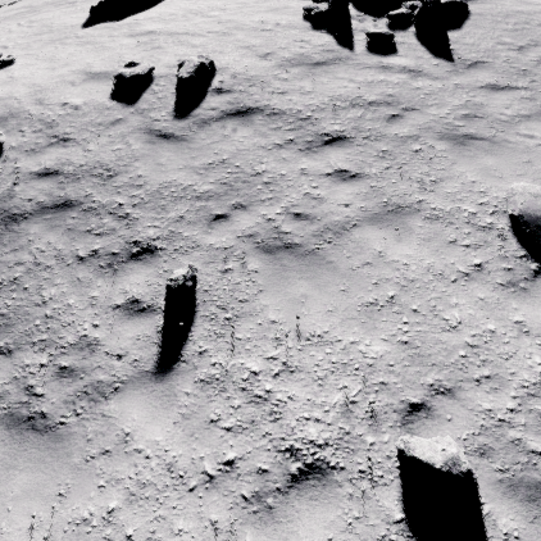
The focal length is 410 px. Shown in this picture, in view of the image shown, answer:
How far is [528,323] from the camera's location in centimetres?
536

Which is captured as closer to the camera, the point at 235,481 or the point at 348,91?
the point at 235,481

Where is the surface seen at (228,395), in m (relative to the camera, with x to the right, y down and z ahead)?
(-0.53, 1.53, 5.09)

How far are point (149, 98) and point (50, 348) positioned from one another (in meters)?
6.38

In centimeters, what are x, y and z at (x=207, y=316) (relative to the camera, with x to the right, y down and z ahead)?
(-92, 64, 583)

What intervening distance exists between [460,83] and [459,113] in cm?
116

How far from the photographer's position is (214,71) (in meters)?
9.92

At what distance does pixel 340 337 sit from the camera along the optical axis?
5.44m

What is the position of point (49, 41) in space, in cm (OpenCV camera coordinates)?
(-728, -752, 1280)

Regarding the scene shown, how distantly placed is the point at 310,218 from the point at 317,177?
1017 millimetres

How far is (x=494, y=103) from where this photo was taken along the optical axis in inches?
330

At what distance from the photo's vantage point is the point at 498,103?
8366 mm

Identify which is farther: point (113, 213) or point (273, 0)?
point (273, 0)

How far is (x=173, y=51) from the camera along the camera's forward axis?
1084 centimetres

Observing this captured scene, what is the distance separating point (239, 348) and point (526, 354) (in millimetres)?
3480

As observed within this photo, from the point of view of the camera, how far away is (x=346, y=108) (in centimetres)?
858

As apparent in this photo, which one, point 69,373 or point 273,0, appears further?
point 273,0

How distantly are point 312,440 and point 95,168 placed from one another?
21.3 feet

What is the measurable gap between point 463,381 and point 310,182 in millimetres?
3939

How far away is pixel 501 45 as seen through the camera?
9803 mm

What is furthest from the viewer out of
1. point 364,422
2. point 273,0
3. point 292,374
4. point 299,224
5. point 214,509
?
point 273,0

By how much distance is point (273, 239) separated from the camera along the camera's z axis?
257 inches

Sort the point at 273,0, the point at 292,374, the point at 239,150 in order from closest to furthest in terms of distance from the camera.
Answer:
1. the point at 292,374
2. the point at 239,150
3. the point at 273,0
